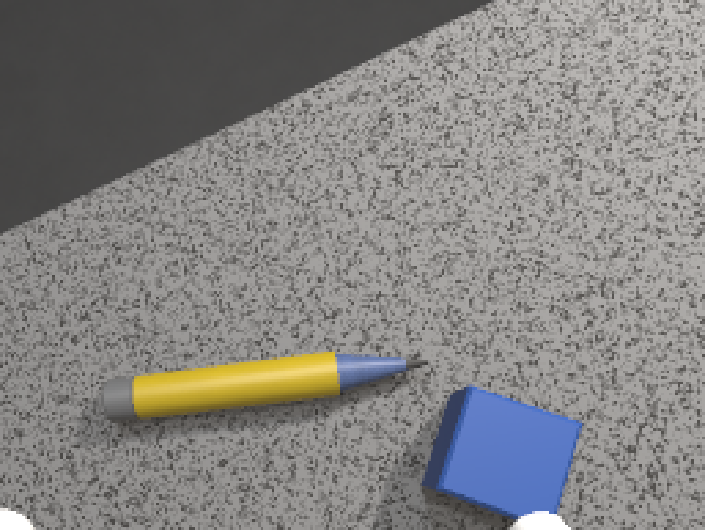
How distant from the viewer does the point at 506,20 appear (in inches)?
12.15

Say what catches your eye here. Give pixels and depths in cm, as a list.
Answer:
- marker (245, 385): 23.4 cm
- cube (500, 454): 21.4 cm

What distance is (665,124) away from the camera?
29.5 cm

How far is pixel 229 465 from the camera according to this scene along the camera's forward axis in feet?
0.792

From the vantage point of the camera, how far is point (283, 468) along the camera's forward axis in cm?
24.3
